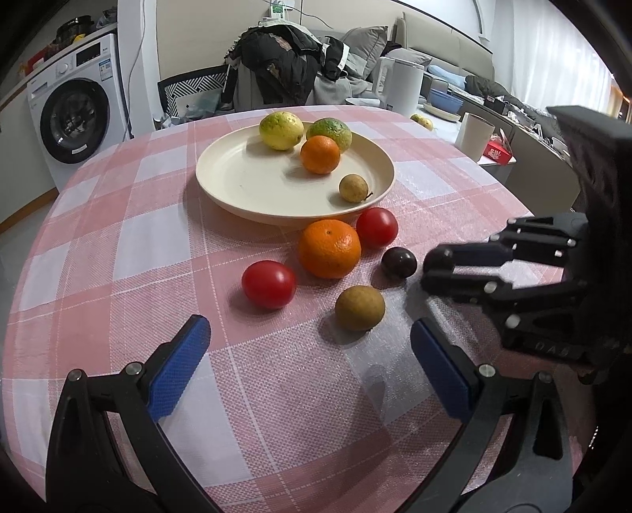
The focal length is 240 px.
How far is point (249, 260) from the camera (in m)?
0.172
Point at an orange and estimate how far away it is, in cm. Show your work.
Location: (330, 250)
Edges: (298, 249), (360, 249)
Size in pixels = 360 - 298 = 62 px
Physical size ≈ 4.0 cm
Depth = focal length * physical size / size in pixels = 240 * 4.0 / 62 = 15.5 cm
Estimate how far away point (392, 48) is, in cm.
124.3
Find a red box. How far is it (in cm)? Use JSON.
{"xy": [494, 150], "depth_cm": 59.6}
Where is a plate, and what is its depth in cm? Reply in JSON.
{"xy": [262, 184], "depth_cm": 22.9}
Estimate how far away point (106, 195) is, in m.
0.220
